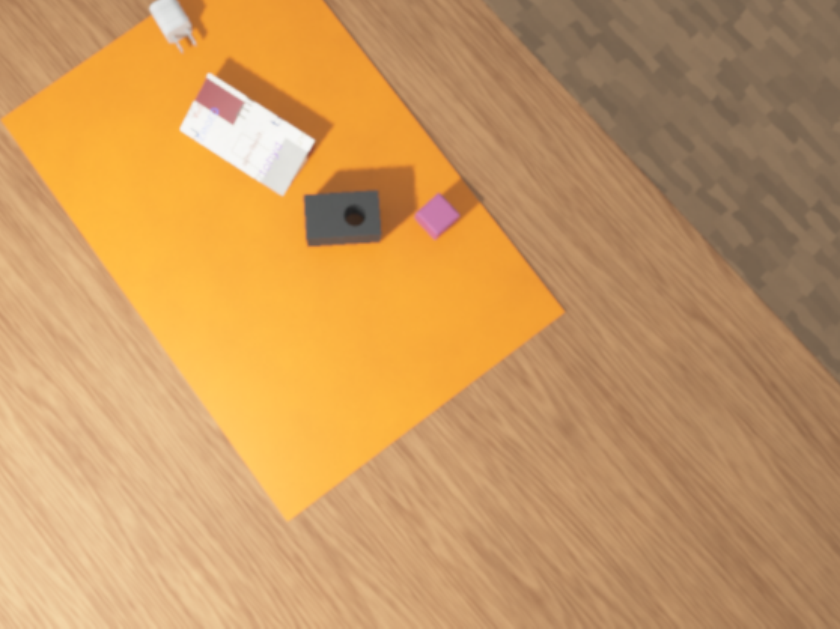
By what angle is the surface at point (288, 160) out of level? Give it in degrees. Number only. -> 27
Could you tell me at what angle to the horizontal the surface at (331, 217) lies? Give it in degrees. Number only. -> 0
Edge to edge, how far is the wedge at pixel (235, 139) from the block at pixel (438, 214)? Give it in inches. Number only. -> 4
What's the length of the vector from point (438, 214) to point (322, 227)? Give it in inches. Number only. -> 4
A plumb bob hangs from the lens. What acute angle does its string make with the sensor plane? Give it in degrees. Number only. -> 83
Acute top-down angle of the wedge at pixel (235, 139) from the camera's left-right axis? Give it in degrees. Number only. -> 33
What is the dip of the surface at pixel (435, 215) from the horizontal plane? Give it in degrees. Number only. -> 1
